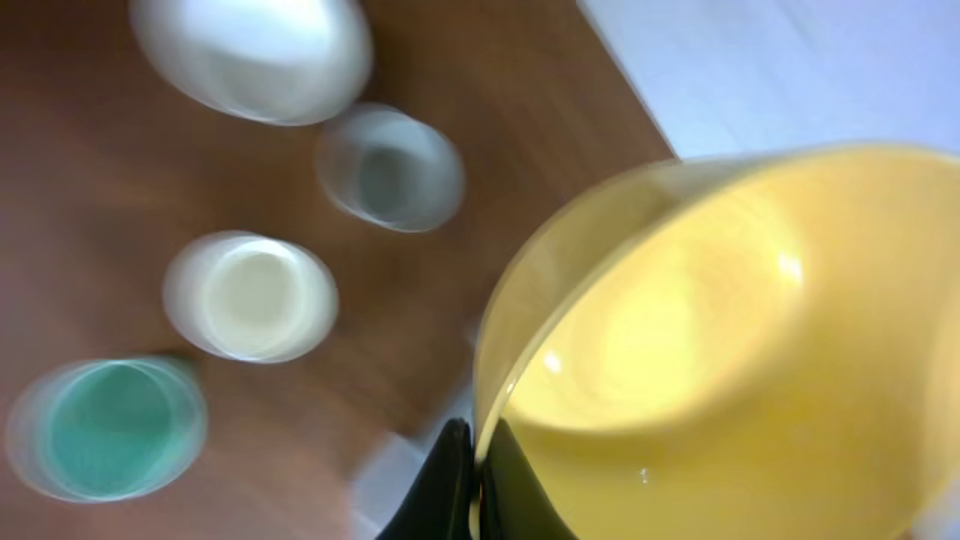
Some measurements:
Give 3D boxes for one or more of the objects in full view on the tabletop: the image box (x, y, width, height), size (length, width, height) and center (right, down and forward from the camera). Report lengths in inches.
1. green cup: [8, 357, 199, 145]; [4.4, 3.5, 3.2]; [-9.5, 3.9, 11.7] in

